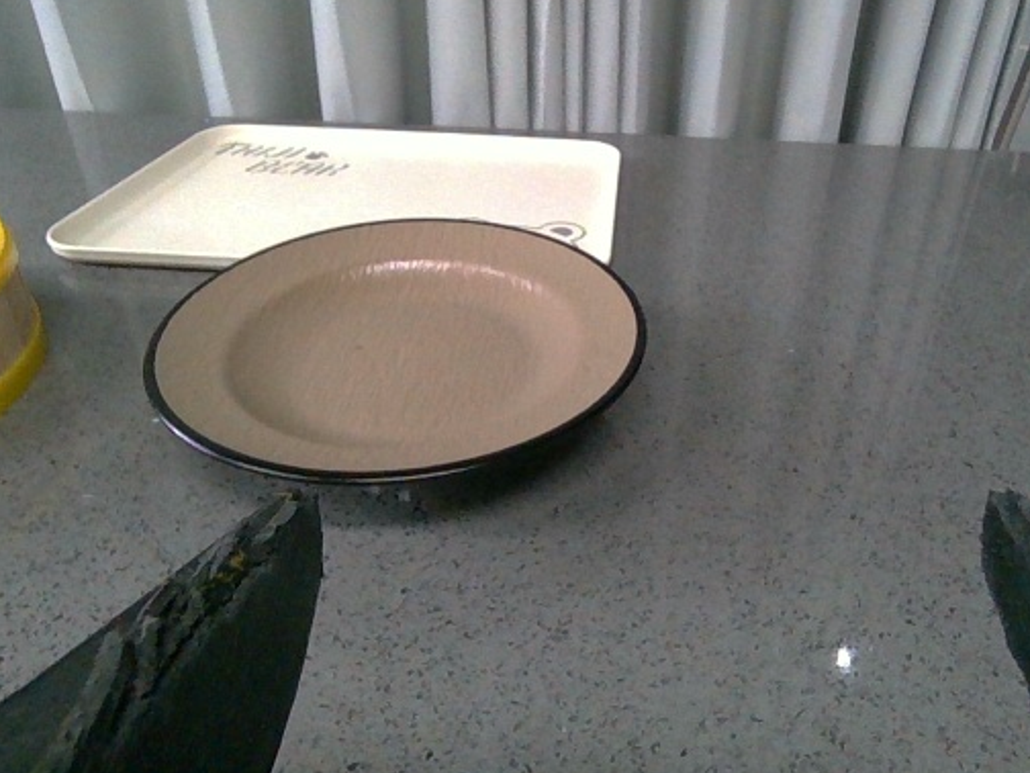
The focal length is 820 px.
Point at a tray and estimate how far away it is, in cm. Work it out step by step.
Position in the image: (238, 189)
Endpoints: (97, 197), (616, 197)
Apparent size = 616 - 97 = 519 px
True size ≈ 38.7 cm
Depth = focal length × true size / apparent size = 820 × 38.7 / 519 = 61.1 cm
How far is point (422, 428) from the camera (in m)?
0.355
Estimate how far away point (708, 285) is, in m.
0.523
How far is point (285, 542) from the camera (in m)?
0.090
